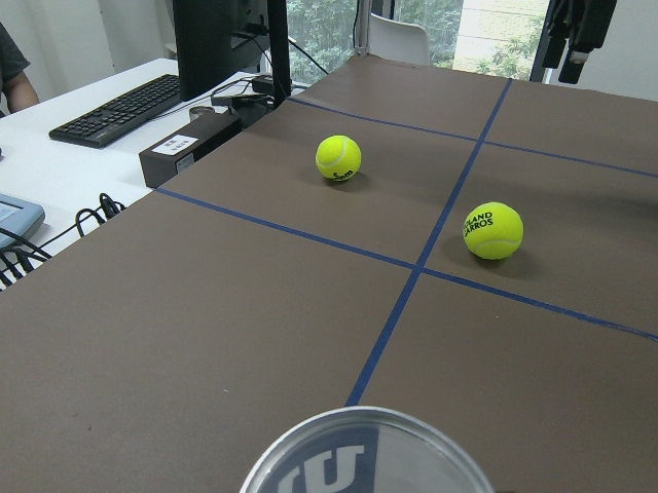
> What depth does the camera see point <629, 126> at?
36.4 inches
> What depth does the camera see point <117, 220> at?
24.8 inches
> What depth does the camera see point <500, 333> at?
19.2 inches
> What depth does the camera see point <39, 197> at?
33.3 inches
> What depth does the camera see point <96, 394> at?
16.5 inches
